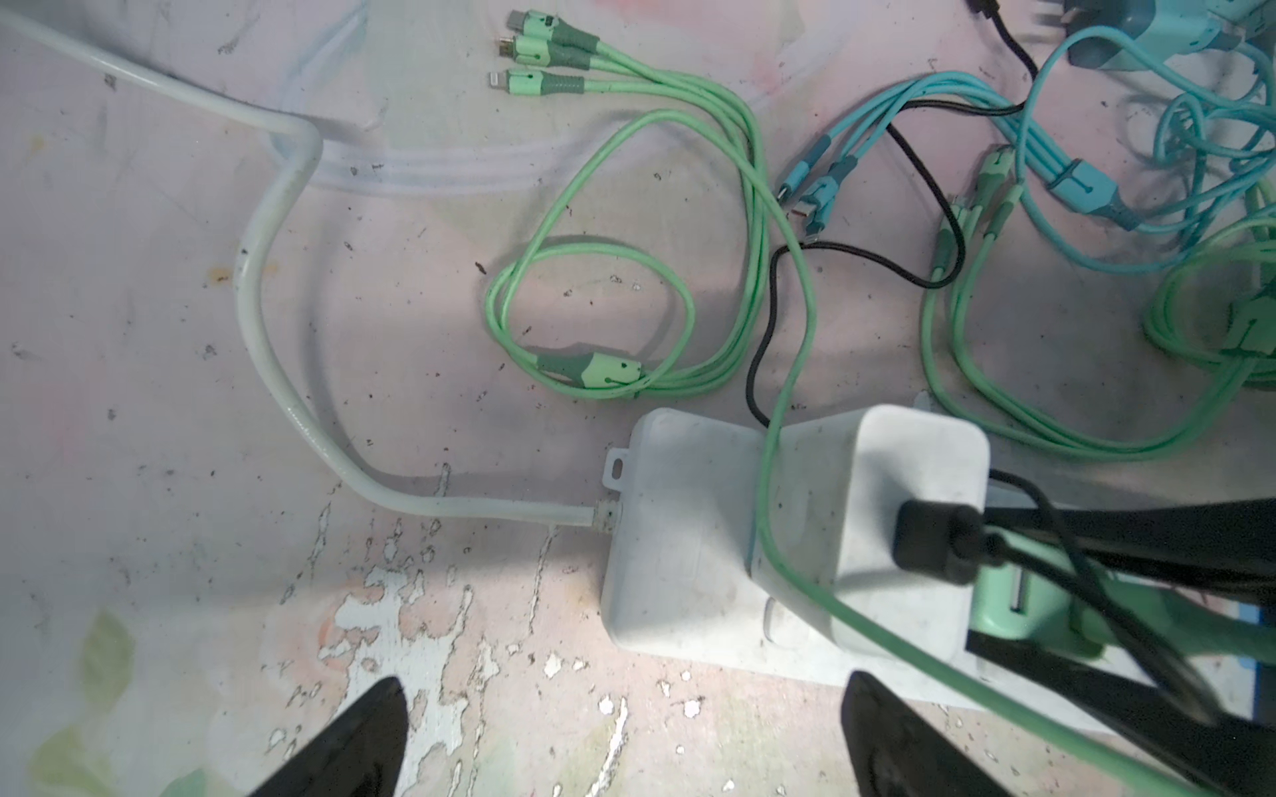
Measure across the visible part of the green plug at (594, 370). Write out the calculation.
Real span ≈ 4.1 cm
Edge pixels: (539, 370), (641, 370)
Span in the image = 641 - 539 = 102 px
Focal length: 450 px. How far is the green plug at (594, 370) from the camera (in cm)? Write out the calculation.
Depth = focal length × real span / span in the image = 450 × 4.1 / 102 = 18.1 cm
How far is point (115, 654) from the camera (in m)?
0.15
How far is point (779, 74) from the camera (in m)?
0.21
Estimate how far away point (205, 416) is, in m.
0.16
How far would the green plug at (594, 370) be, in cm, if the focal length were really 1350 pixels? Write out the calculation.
Depth = focal length × real span / span in the image = 1350 × 4.1 / 102 = 54.3 cm
